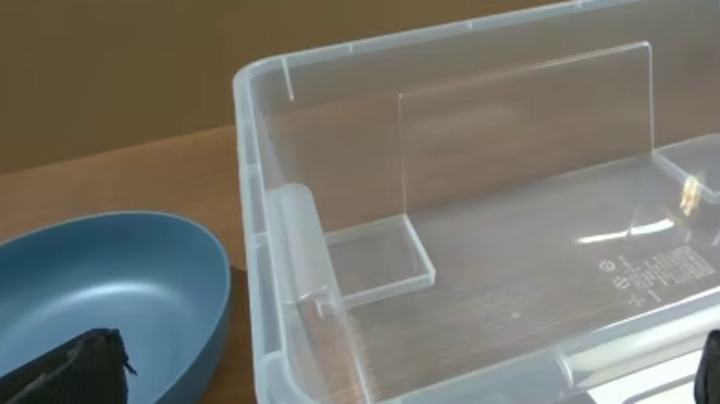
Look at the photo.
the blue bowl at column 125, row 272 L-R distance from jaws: 19.0cm to the left
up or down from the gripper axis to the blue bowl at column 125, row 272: down
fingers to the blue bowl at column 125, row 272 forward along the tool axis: 24.3cm
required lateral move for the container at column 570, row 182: right
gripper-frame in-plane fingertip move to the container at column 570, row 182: 11.6cm to the right, then 14.9cm down
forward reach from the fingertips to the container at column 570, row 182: 32.2cm
